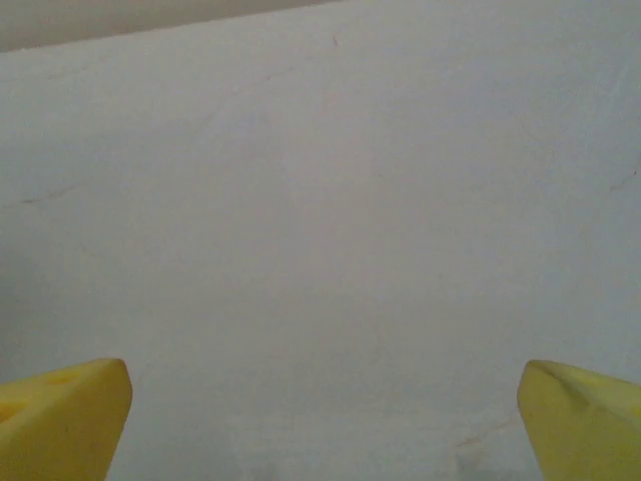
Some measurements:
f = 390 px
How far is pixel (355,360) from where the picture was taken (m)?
0.158 m
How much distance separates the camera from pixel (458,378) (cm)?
14.8 cm
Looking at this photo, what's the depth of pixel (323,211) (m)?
0.208 m
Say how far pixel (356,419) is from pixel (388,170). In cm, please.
13.2 cm
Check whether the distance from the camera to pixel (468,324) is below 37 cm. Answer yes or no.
yes
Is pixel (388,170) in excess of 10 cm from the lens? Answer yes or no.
yes
